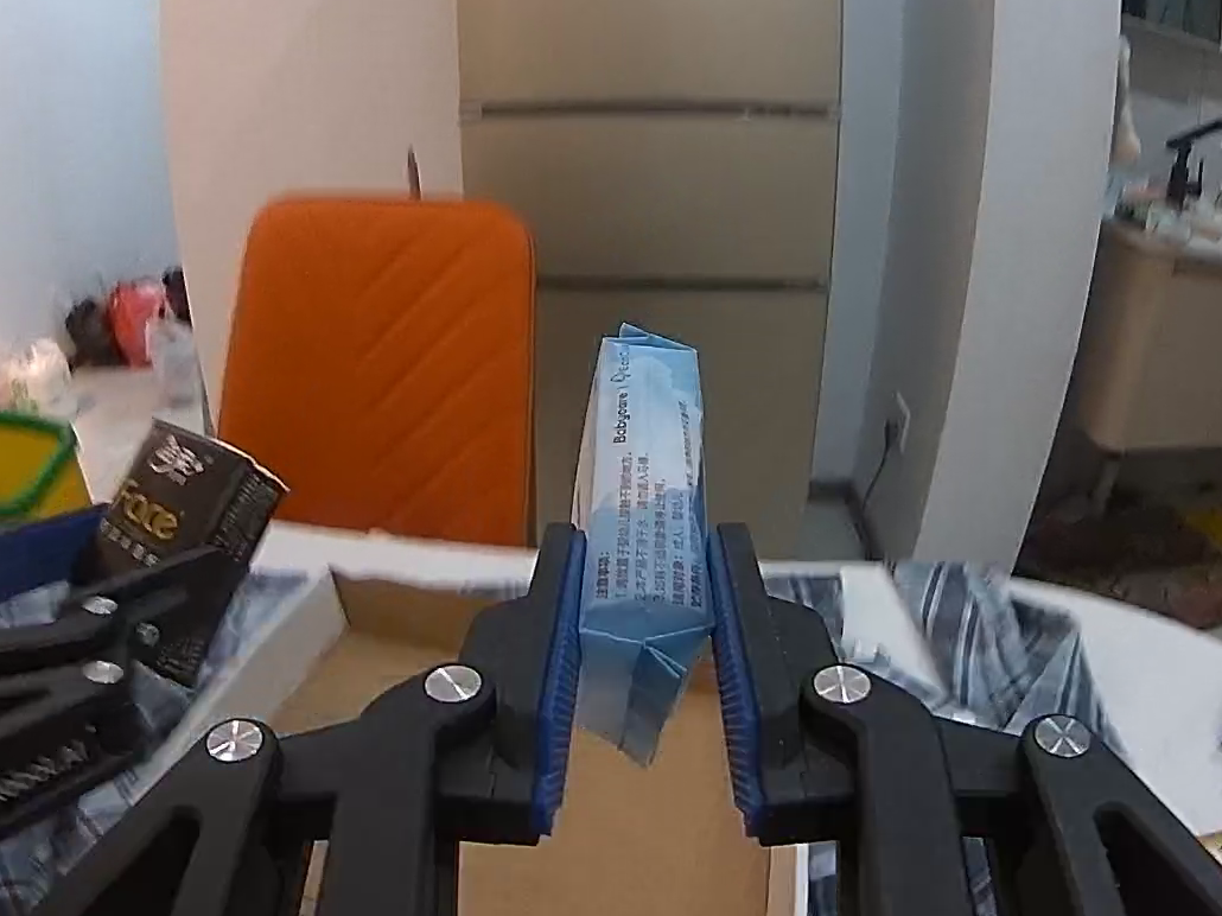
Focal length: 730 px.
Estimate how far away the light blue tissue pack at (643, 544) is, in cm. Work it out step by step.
Actual span ≈ 1.8 cm
Opposite edges: (586, 545), (704, 543)
Span in pixels = √((704 - 586)² + (545 - 543)²) = 118 px
Distance from the camera = focal length · actual span / span in pixels = 730 · 1.8 / 118 = 11.1 cm
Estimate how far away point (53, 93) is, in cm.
209.1
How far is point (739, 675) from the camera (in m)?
0.077
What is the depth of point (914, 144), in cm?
132.7
